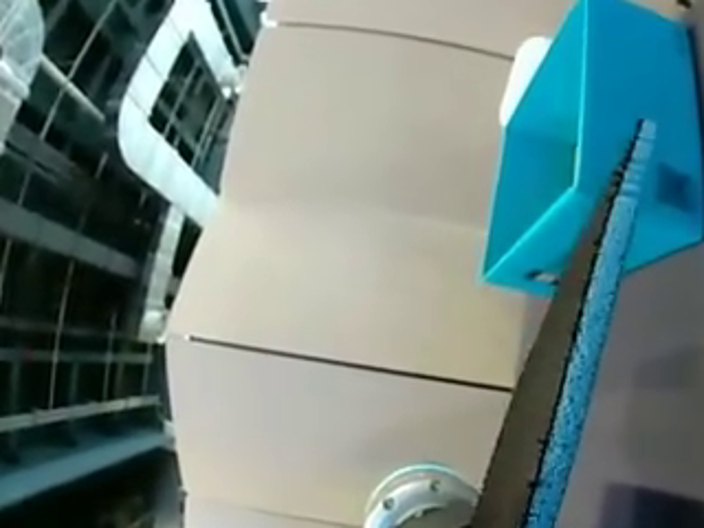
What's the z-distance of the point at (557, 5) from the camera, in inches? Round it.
68 inches.
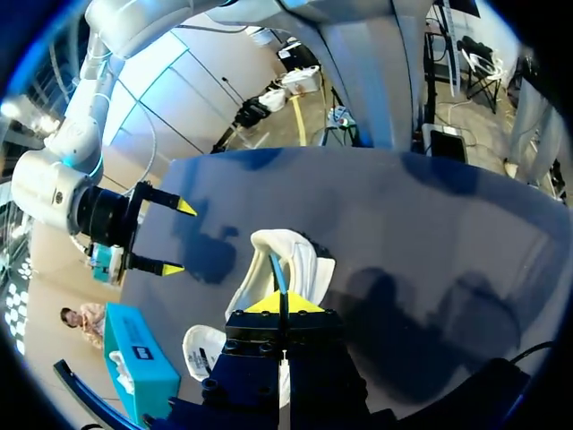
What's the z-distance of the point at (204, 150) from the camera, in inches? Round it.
81 inches.
